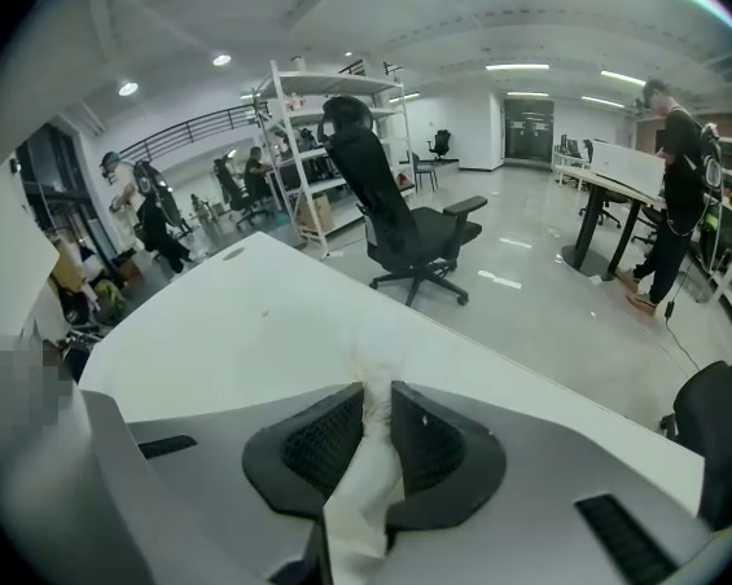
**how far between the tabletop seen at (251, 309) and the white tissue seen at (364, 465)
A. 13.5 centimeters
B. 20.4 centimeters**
B

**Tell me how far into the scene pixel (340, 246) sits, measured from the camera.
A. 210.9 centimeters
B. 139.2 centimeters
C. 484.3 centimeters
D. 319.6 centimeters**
A

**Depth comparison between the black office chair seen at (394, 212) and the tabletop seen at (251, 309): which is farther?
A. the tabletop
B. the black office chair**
B

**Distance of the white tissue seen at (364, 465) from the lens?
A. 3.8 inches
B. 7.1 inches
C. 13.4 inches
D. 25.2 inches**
A

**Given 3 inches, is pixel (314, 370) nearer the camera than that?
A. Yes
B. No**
B

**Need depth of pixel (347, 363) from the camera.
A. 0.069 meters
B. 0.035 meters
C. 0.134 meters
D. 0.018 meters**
C

